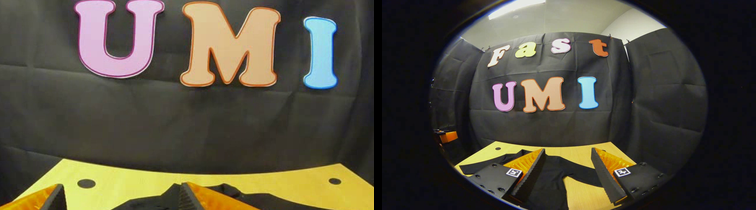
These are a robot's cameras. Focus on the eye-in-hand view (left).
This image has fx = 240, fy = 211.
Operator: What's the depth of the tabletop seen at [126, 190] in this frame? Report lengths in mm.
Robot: 594
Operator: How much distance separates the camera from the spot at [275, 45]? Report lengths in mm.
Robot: 732
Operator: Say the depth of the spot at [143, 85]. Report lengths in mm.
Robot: 722
